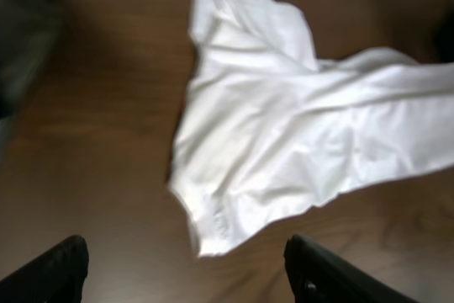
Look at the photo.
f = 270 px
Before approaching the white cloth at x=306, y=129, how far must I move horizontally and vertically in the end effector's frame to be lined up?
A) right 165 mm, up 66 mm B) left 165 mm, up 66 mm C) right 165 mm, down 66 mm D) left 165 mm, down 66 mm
C) right 165 mm, down 66 mm
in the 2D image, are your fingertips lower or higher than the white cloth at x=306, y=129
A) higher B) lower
B) lower
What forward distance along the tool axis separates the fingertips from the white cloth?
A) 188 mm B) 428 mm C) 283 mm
C) 283 mm
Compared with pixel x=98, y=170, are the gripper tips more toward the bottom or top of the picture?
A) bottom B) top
A) bottom
